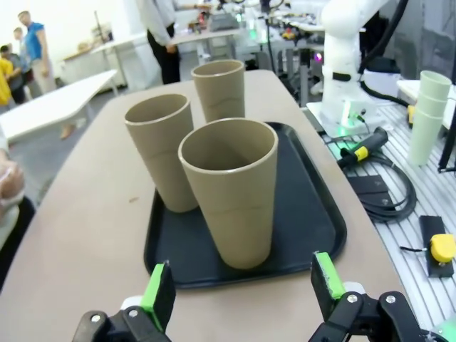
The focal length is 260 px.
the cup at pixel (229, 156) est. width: 72 millimetres.
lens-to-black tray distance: 334 millimetres.
